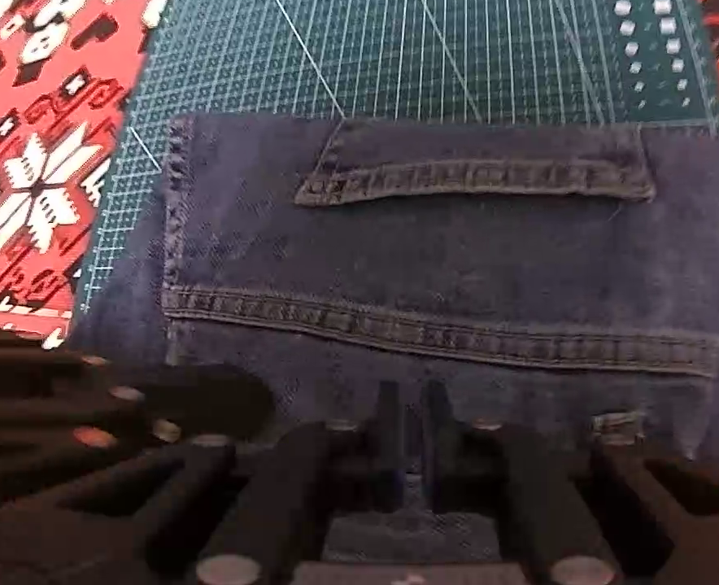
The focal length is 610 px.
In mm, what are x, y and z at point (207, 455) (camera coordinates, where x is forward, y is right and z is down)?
(84, -22, 24)

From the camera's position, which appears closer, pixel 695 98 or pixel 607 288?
pixel 607 288

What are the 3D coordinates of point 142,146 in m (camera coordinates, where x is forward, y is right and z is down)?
(0.302, -0.117, -0.076)

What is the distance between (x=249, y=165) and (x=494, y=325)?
0.379 ft

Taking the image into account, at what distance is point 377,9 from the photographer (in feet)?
0.918

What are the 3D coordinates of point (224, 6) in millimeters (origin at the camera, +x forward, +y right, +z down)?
(320, -82, -165)

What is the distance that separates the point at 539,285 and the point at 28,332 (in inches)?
10.31

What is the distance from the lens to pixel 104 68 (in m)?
0.344

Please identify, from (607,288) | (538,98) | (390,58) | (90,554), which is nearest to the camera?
(90,554)

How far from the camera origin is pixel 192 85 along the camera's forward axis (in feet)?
1.002

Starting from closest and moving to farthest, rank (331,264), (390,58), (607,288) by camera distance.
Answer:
1. (607,288)
2. (331,264)
3. (390,58)

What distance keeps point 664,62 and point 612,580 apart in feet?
0.758

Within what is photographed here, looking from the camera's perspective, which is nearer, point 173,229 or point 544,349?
point 544,349

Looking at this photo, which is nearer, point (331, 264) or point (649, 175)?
point (649, 175)

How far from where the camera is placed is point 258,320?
20.7cm

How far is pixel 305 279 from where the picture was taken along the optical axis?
0.205 meters

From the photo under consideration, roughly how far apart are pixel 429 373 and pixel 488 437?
8.9cm

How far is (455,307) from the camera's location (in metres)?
0.184

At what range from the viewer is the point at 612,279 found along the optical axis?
16.9 centimetres

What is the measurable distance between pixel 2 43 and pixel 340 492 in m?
0.507

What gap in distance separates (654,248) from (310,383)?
0.116m

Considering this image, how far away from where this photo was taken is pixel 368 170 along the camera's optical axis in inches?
8.25

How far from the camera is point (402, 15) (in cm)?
27.2
